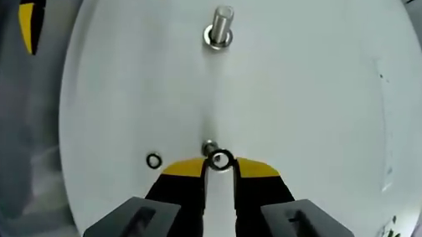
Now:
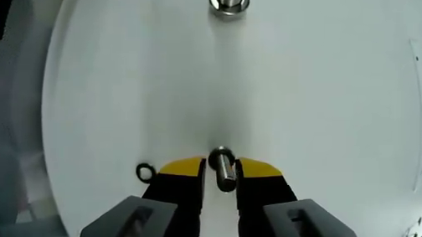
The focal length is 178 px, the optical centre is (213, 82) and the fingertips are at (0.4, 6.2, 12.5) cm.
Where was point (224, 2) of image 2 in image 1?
[214, 39]
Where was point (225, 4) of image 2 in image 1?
[214, 41]
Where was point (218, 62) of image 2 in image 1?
[208, 83]
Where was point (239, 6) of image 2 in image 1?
[224, 43]
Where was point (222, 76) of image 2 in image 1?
[211, 93]
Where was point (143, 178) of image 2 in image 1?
[152, 165]
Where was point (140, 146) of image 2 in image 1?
[145, 143]
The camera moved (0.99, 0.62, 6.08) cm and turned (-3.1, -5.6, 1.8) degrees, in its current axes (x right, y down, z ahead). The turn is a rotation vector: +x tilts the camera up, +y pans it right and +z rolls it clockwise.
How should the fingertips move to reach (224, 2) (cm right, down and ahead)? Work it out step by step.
In image 1: (214, 39)
Lens distortion: too large to triangulate
Depth ≈ 13.7 cm
Right of the camera ≈ 1.0 cm
Down from the camera ≈ -6.6 cm
Offset = (right, down, depth) - fingertips = (1.0, -6.6, 13.7) - (0.4, 6.2, 12.5) = (0.6, -12.8, 1.2) cm
Would closing now pinch that exact spot? no
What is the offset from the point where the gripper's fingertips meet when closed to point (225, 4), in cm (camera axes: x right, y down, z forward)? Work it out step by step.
In image 1: (214, 41)
Lens distortion: too large to triangulate
Depth ≈ 13.9 cm
Right of the camera ≈ 1.0 cm
Down from the camera ≈ -6.5 cm
Offset = (right, down, depth) - fingertips = (1.0, -6.5, 13.9) - (0.4, 6.2, 12.5) = (0.6, -12.7, 1.4) cm
Would closing now pinch that exact spot? no
